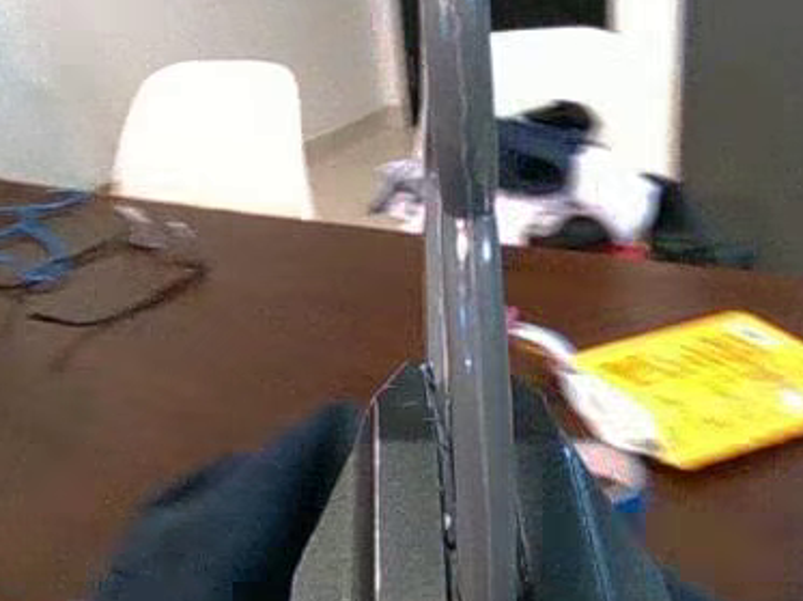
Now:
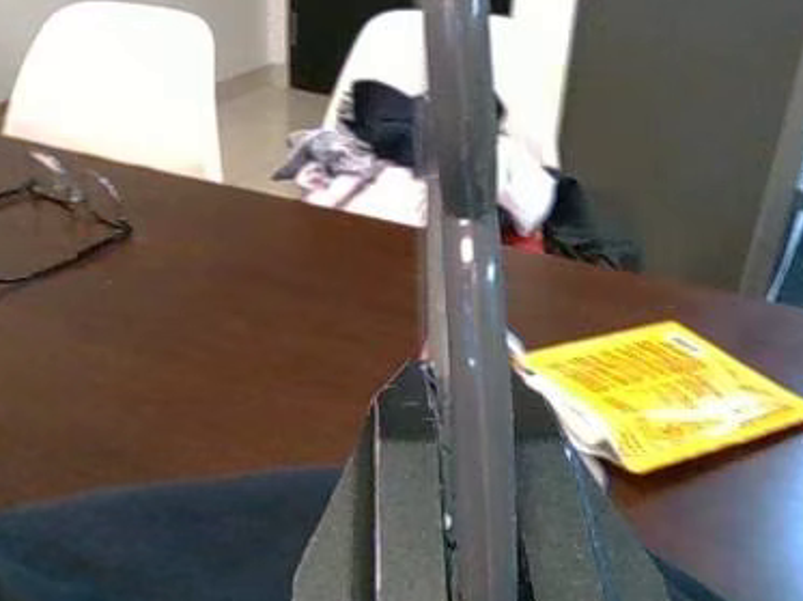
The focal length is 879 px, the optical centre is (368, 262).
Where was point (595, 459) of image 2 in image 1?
[634, 456]
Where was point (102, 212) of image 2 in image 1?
[180, 254]
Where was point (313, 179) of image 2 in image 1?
[407, 210]
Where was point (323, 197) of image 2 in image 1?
[414, 224]
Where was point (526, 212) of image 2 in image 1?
[618, 219]
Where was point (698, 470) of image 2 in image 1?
[759, 463]
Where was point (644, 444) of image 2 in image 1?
[695, 438]
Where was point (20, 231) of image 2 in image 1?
[111, 279]
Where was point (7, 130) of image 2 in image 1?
[119, 191]
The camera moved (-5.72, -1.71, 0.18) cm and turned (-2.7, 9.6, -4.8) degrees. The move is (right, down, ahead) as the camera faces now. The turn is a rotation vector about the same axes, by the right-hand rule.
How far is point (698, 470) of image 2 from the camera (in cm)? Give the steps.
In image 1: (759, 463)
Lens distortion: small
Corrected for the turn = (759, 463) rotated by (2.7, -9.6, 4.8) degrees = (576, 434)
Parallax in x = 576 - 698 = -122 px
Pixels from centre = 576 - 368 = 208 px
Depth = (focal length * move right - pixels from centre * move ahead) / parallax = (879 * (-5.72) - 208 * 0.18) / (-122) = (-5027.88 - 37.44) / (-122) = -5065.32 / (-122) = 41.5 cm
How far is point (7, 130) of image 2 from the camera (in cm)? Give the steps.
In image 1: (119, 191)
Lens distortion: small
Corrected for the turn = (119, 191) rotated by (2.7, -9.6, 4.8) degrees = (-42, 115)
Parallax in x = -42 - 7 = -49 px
Pixels from centre = -42 - 368 = -410 px
Depth = (focal length * move right - pixels from centre * move ahead) / parallax = (879 * (-5.72) - (-410) * 0.18) / (-49) = (-5027.88 - (-73.8)) / (-49) = -4954.08 / (-49) = 101.1 cm
